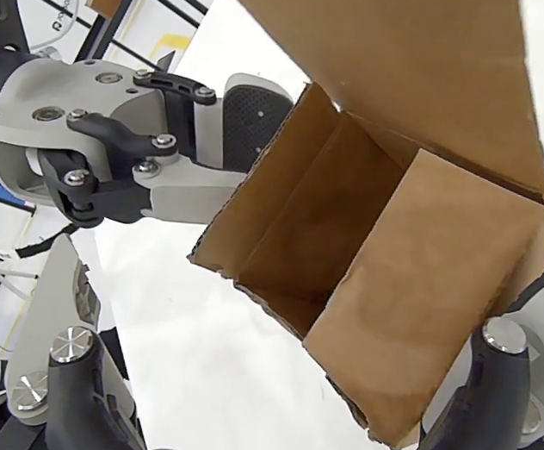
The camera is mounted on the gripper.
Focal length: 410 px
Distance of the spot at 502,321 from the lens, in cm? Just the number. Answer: 7.5
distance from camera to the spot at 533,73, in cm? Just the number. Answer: 19.1
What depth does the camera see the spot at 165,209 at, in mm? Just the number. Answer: 161
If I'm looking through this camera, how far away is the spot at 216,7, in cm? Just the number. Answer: 57.9
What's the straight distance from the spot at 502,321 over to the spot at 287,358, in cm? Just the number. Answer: 20.3
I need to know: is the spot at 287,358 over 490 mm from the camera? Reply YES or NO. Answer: NO
